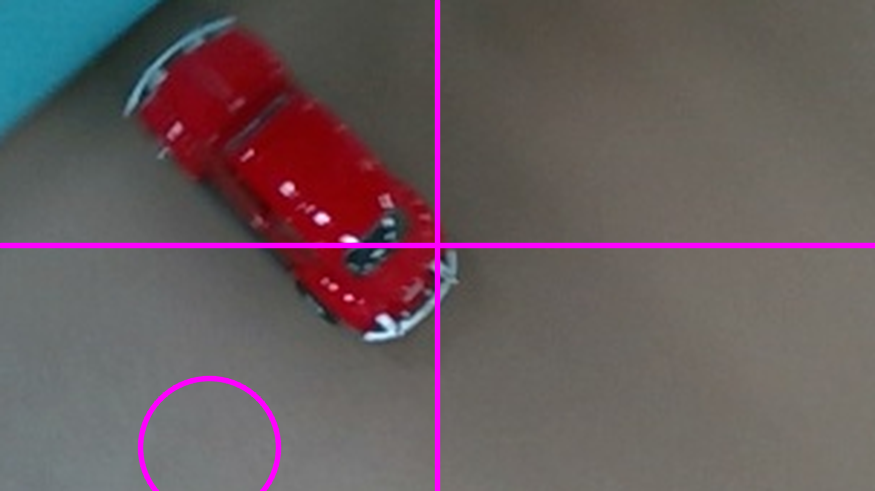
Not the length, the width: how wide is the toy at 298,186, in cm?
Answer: 4.4 cm
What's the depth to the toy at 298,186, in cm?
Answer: 32.5 cm
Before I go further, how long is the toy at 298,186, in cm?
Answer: 11.2 cm
